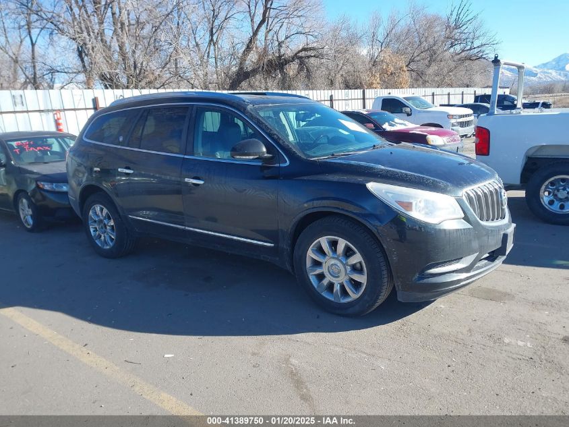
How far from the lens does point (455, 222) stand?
3.66 meters

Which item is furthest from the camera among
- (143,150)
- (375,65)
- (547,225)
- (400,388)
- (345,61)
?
(375,65)

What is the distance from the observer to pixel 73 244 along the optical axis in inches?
266

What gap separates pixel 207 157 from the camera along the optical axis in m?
4.75

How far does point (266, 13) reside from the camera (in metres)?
25.1

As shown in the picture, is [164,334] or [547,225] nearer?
[164,334]

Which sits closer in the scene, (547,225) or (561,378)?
(561,378)

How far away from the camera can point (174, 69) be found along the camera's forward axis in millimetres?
20590

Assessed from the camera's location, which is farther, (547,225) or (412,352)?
(547,225)

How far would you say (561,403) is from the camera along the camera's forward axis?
2.83 metres

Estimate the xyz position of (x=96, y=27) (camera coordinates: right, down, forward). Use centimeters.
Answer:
(-739, -727, 1843)

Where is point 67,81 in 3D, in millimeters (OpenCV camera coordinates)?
(-9340, -5677, 20181)

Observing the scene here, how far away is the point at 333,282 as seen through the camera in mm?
4071

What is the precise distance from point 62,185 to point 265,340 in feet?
16.8

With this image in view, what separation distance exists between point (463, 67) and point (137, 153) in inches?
1806

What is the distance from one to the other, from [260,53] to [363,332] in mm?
23025

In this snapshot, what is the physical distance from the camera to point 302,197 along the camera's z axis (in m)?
4.03

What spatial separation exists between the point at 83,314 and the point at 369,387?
2.80 m

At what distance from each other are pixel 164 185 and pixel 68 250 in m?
2.33

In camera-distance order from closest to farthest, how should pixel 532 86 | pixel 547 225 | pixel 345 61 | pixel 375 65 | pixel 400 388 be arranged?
pixel 400 388
pixel 547 225
pixel 345 61
pixel 375 65
pixel 532 86

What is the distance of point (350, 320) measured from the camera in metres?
4.02

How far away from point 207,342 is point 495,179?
2.93 metres

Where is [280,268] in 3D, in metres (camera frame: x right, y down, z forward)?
(-0.05, 0.63, 5.39)
